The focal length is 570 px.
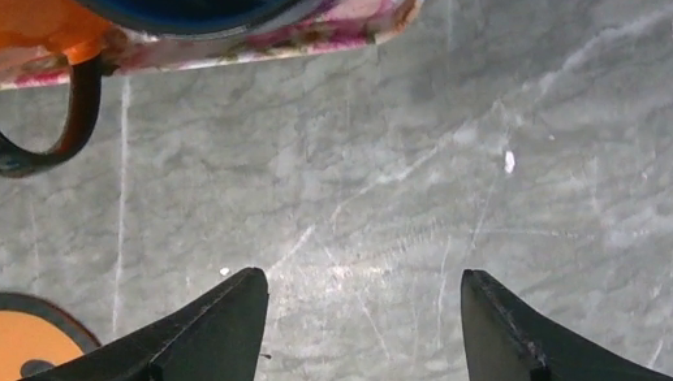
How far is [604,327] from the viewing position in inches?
8.74

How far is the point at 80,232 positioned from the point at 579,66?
0.721 ft

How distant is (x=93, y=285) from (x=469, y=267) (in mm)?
171

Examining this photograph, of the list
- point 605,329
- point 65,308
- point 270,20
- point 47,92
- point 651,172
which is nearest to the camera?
point 270,20

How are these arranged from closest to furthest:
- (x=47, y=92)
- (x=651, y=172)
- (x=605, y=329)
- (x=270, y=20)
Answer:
(x=270, y=20), (x=651, y=172), (x=605, y=329), (x=47, y=92)

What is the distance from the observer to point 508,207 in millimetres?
216

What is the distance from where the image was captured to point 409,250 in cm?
23.0

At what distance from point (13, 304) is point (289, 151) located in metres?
0.16

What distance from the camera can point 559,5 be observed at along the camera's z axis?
19.2 cm

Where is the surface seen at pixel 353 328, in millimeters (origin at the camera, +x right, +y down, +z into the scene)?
(8, 61, 246)

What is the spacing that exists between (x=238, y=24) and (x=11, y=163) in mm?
86

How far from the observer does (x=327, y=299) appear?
0.802 feet

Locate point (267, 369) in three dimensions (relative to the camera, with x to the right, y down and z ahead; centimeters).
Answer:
(-3.1, 8.3, 26.2)

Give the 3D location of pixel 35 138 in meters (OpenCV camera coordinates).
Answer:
(-0.127, -0.022, 0.251)

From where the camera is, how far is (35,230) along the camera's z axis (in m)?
0.27

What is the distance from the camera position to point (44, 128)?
9.77 inches

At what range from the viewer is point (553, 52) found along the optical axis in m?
0.20

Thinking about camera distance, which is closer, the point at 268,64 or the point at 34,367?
the point at 268,64

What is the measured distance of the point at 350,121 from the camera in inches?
8.65

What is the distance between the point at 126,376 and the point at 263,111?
158mm

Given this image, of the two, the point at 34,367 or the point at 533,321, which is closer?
the point at 533,321

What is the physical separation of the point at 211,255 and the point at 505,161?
0.13 metres

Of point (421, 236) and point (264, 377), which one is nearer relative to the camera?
point (421, 236)
